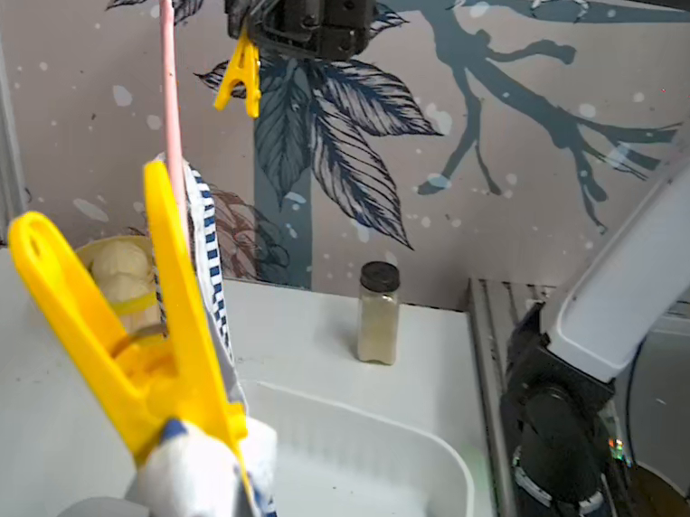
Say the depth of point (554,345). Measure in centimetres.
Close to 55.8 centimetres.
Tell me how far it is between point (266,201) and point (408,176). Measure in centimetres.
Estimated: 20.1 centimetres.
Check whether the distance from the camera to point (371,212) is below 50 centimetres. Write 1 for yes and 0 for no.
0
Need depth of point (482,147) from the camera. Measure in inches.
It's 33.0 inches away.
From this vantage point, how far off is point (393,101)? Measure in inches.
Roughly 32.1 inches from the viewpoint.
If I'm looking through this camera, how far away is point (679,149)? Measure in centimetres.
48.8 centimetres, roughly.
